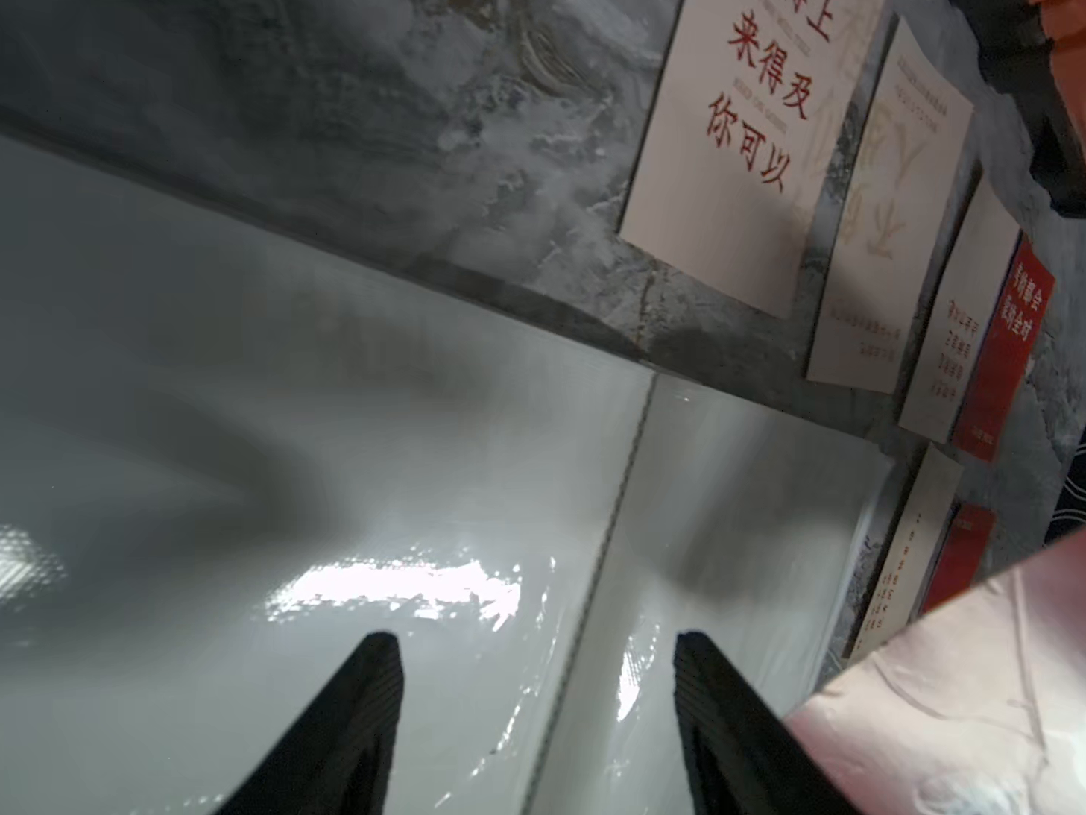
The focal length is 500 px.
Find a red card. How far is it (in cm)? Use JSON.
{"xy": [1027, 289], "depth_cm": 37.0}
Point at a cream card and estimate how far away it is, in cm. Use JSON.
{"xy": [903, 174], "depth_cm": 23.8}
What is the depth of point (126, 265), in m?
0.085
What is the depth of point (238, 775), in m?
0.113
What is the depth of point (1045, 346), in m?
0.431
